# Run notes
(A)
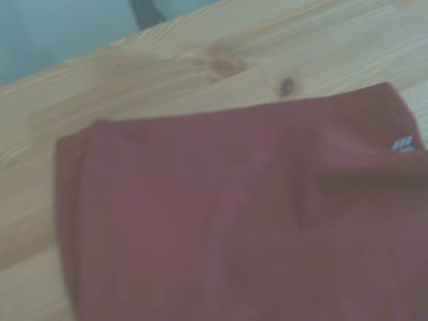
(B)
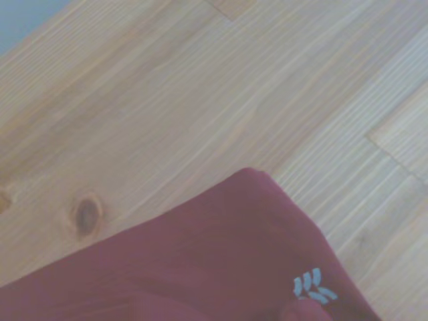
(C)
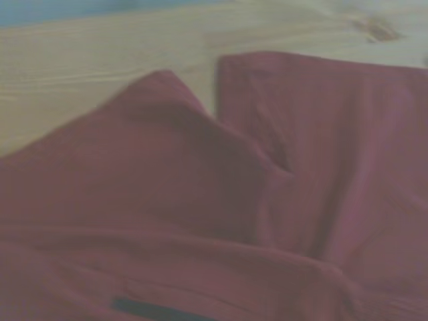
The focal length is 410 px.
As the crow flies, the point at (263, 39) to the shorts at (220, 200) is 0.178 m.
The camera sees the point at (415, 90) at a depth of 0.395 m.
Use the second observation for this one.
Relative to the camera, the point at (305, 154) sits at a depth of 0.193 m.
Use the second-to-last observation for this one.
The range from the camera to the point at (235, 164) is 0.197 m.
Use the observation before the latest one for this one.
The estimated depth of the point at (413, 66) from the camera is 0.201 m.
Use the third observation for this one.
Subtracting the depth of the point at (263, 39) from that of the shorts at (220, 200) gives -0.076 m.
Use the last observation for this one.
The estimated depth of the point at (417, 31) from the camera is 0.431 m.
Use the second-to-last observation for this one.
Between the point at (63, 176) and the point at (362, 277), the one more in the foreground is the point at (362, 277).
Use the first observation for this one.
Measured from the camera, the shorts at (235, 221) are 0.309 m away.
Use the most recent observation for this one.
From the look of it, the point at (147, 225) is 0.324 m from the camera.
